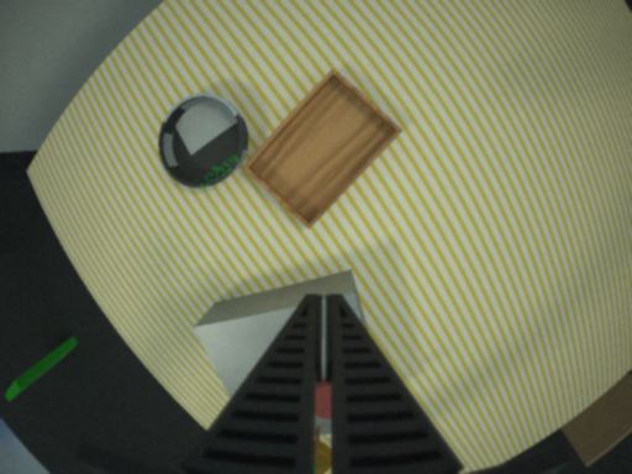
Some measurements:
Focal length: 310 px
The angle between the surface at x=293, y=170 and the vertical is 90°.
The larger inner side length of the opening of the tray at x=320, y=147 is 0.123 m.
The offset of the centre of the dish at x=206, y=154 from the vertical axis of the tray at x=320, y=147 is 0.122 m.
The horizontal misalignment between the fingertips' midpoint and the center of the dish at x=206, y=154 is 0.157 m.
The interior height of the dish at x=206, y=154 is 0.021 m.
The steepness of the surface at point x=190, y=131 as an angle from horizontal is 0°.
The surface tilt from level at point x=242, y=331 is 0°.
